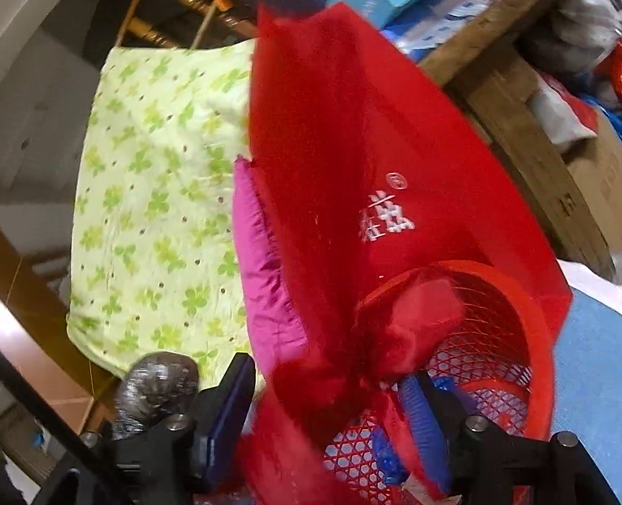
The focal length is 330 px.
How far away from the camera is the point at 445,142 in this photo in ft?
0.64

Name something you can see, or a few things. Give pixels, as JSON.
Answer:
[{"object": "round red plastic mesh basket", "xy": [500, 323]}, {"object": "crumpled blue wrapper", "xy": [384, 460]}, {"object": "bow", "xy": [369, 350]}]

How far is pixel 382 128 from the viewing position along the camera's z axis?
18.6 centimetres

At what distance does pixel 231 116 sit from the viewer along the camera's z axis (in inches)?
25.19

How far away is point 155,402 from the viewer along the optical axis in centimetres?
15.6

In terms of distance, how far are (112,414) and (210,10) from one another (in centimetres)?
171.6

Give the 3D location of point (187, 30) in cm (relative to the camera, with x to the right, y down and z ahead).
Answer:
(-59.7, -107.7, 120.8)

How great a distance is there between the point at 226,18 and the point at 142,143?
2.198ft

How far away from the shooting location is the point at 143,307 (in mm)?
1140

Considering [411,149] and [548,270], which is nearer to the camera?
[411,149]

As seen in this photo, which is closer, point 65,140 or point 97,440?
point 97,440

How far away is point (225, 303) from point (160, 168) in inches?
22.32

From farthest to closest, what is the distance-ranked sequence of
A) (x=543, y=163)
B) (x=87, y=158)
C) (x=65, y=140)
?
(x=65, y=140) > (x=87, y=158) > (x=543, y=163)

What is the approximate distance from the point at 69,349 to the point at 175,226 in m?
0.76

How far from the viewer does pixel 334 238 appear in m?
0.11

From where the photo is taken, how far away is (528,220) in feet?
0.73

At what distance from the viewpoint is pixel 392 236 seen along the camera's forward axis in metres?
0.26

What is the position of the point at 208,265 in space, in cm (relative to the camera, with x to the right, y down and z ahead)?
(-37.1, 4.5, 113.1)
